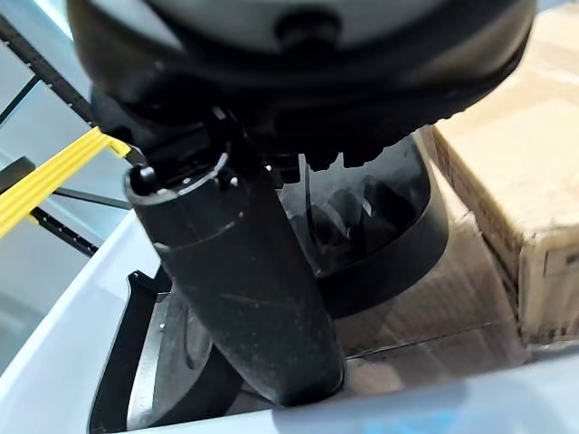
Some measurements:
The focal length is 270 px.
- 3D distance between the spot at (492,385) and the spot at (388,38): 12 cm
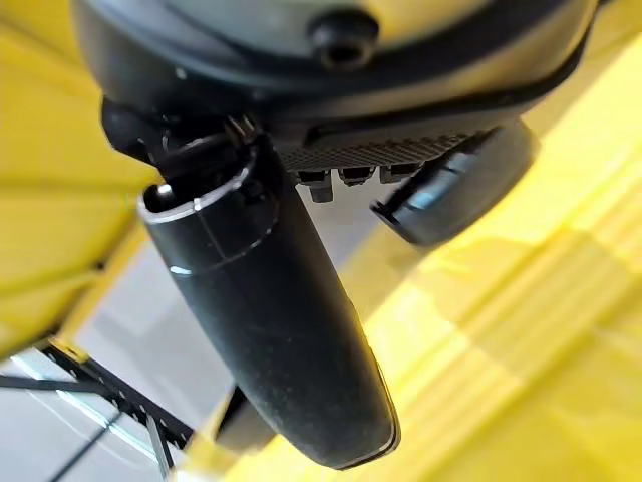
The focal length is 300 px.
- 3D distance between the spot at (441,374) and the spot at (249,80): 19 cm
